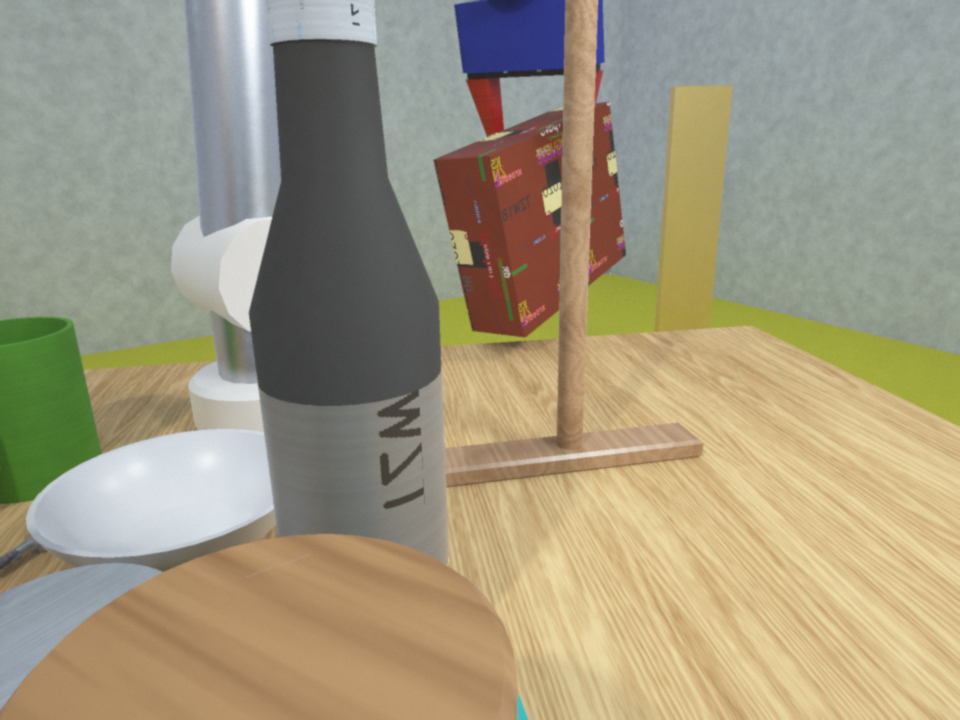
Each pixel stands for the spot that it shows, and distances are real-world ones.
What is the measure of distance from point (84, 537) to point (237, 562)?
0.778 ft

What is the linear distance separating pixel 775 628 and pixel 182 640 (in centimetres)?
23.8

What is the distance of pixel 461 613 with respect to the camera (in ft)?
0.377

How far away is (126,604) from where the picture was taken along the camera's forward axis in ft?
0.390

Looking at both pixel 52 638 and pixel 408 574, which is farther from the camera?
pixel 52 638

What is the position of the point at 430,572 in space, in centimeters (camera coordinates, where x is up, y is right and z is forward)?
(-4.0, -0.9, 12.6)

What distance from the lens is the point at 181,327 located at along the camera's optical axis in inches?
135.77

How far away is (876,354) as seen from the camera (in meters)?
3.043

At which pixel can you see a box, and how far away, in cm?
(524, 219), 56.1 cm

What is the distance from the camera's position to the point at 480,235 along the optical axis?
559 mm

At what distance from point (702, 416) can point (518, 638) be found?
0.257 meters

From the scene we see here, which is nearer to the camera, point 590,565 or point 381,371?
point 381,371

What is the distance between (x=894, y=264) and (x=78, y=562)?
3.659 m

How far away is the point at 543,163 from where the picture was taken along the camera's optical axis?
1.881 ft

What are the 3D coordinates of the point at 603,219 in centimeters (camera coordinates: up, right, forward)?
(14.1, 12.4, 66.9)

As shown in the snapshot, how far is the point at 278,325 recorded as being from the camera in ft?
0.627

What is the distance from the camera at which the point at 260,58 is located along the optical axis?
1.298ft

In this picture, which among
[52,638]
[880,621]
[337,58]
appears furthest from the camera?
[880,621]
